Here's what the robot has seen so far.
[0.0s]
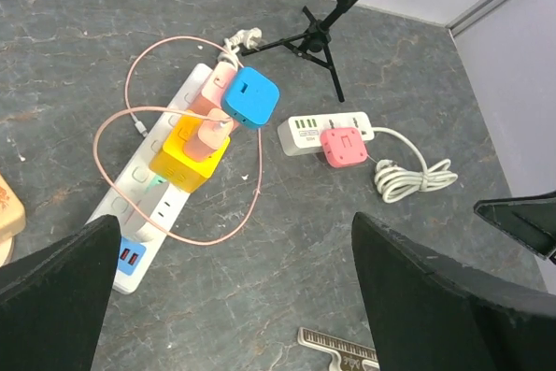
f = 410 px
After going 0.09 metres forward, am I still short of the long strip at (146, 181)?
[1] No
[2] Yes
2
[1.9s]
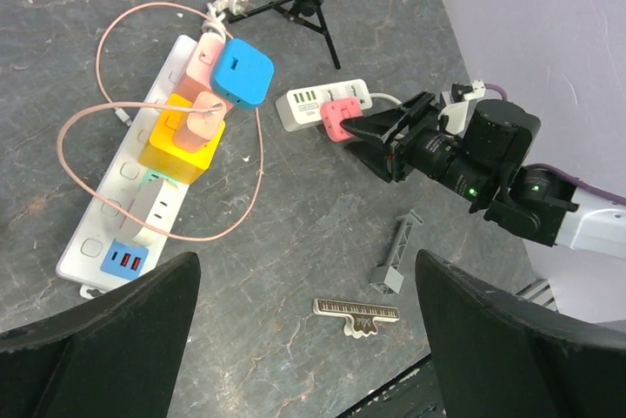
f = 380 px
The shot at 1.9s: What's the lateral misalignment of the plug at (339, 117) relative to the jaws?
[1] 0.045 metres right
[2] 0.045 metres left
1
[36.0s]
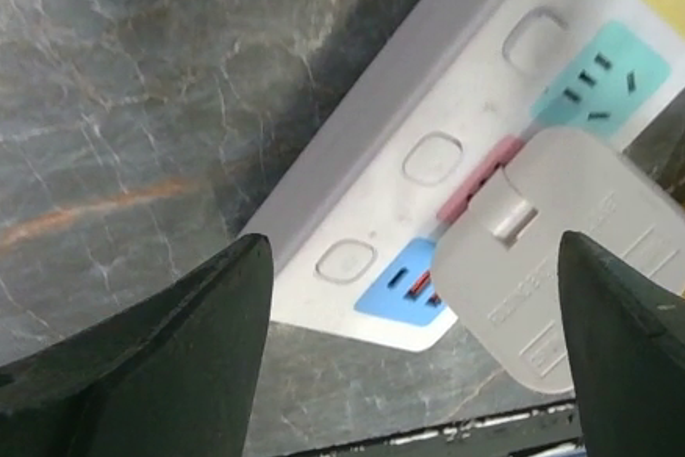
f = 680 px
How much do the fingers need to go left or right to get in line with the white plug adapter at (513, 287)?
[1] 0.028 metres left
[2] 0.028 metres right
2
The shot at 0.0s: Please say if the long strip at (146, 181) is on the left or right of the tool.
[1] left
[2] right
1
